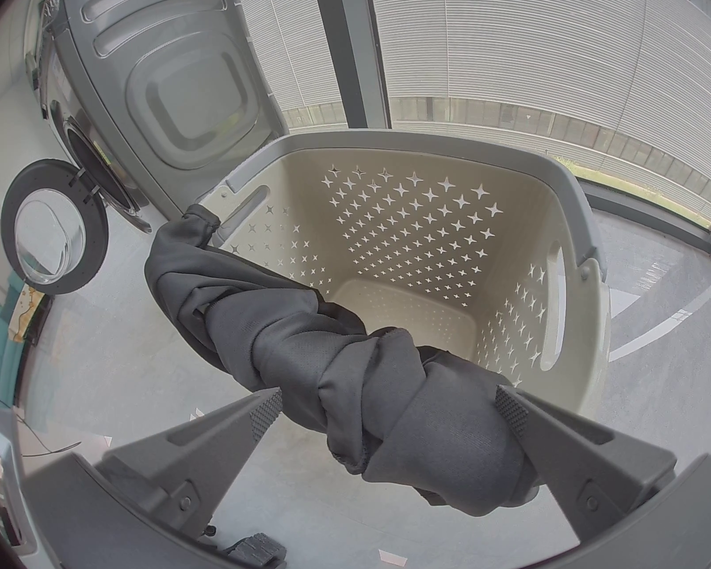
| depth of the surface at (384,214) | 32.7 cm. |
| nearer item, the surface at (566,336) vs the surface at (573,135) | The surface at (566,336). |
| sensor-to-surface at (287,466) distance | 37.6 cm. |
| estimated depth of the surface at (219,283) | 19.7 cm. |
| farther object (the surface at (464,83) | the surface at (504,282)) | The surface at (464,83). |
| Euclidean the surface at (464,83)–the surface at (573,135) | 36.2 cm. |
